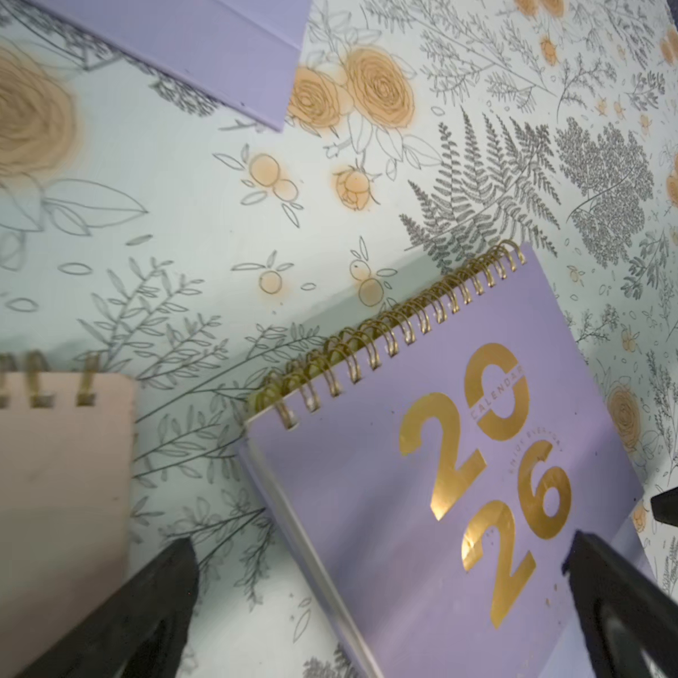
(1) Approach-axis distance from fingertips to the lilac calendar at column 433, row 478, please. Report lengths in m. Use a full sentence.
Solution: The lilac calendar at column 433, row 478 lies ahead of the gripper tips, along the gripper axis, by 0.028 m.
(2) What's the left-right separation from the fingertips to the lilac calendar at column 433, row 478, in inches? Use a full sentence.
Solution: The off-center distance of the lilac calendar at column 433, row 478 from the gripper centerline is 0.7 in to the right.
